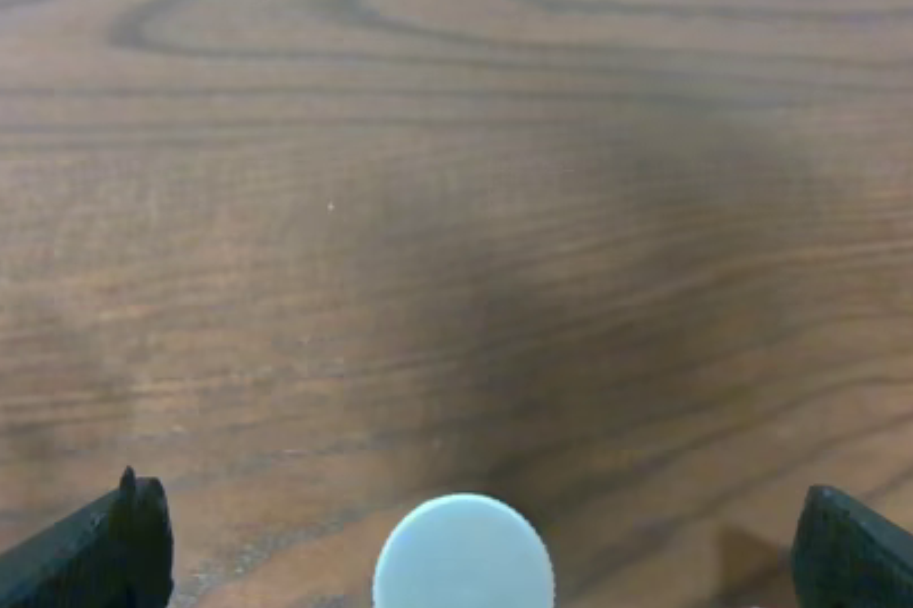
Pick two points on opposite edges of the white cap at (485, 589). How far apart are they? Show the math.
Actual size ≈ 2.9 cm
Opposite edges: (374, 589), (552, 589)
Apparent size = 552 − 374 = 178 px
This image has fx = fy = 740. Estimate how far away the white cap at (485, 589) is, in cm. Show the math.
Distance from the camera = focal length × actual size ÷ apparent size = 740 × 2.9 ÷ 178 = 12.1 cm
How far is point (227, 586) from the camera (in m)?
0.219
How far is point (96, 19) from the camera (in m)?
0.328
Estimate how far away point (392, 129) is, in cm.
30.1
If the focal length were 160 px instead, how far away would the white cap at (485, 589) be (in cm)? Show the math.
Distance from the camera = focal length × actual size ÷ apparent size = 160 × 2.9 ÷ 178 = 2.6 cm
